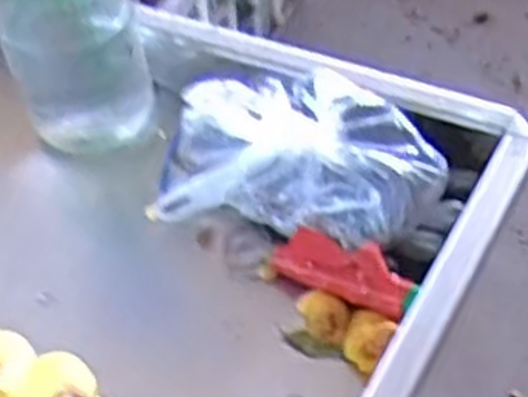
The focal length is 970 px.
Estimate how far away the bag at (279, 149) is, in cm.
62.2
